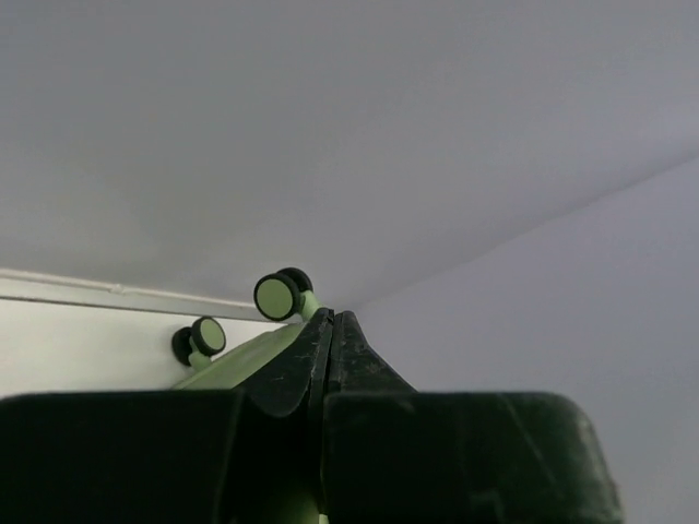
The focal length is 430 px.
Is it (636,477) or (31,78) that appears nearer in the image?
(31,78)

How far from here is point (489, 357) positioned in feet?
2.782

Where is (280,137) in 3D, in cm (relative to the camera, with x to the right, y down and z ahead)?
(-6.5, -11.7, 38.2)

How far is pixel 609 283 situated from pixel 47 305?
84.9 cm

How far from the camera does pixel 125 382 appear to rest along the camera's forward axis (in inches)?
19.62

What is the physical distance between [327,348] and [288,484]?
0.043 m

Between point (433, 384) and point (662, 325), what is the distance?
0.424m

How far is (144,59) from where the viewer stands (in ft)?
0.899

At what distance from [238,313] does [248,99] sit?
0.470 m

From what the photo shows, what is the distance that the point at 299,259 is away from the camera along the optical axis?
0.650 meters

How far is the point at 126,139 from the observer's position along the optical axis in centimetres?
33.1

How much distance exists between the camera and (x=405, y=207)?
1.933 feet

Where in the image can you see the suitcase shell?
(236,366)

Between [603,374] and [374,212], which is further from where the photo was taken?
[603,374]

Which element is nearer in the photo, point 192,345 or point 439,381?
point 192,345

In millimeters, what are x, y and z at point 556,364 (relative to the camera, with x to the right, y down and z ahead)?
(377, 177, 786)

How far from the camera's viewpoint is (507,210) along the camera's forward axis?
2.318ft

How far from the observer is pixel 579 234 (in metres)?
0.798
